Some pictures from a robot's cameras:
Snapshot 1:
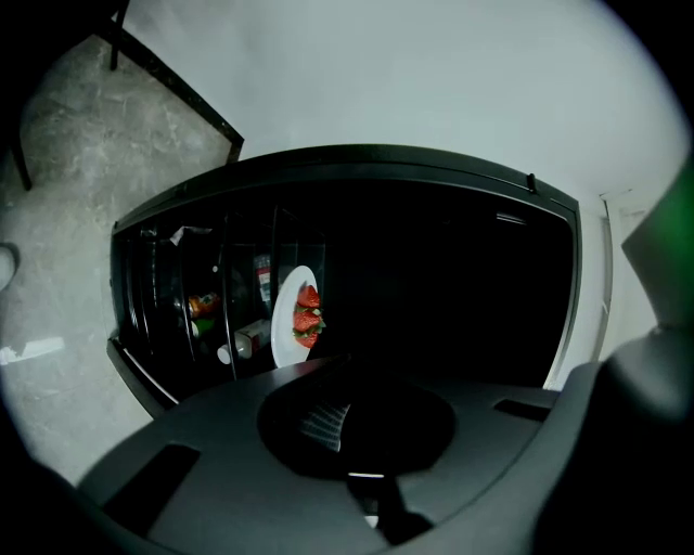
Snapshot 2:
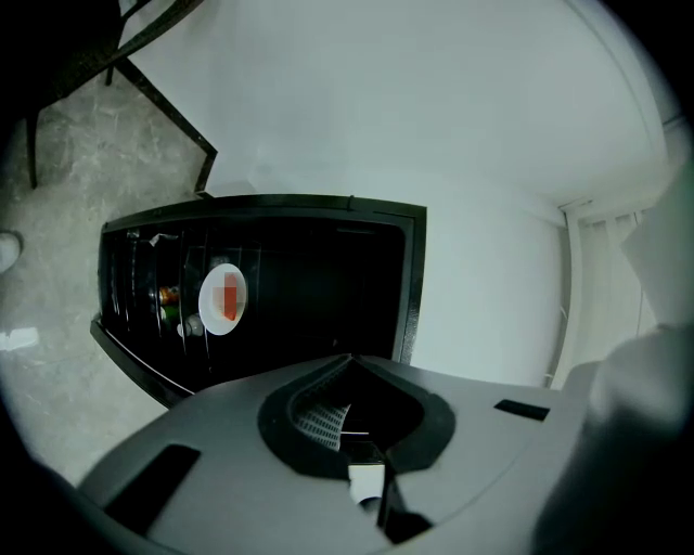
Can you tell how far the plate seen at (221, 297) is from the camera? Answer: 29.5 cm
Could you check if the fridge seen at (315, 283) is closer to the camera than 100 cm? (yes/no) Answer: yes
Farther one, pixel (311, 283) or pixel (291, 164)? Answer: pixel (291, 164)
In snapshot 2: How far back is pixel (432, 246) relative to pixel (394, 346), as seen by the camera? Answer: 52.5 cm
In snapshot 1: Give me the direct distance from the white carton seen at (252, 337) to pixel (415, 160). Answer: 43.7 cm
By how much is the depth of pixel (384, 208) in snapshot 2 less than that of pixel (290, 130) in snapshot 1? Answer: 35.9 cm
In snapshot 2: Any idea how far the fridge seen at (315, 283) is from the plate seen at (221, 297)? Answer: 25.3 cm
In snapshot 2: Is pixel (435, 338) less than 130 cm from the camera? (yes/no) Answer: yes
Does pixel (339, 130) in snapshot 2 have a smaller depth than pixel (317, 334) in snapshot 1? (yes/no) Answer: no
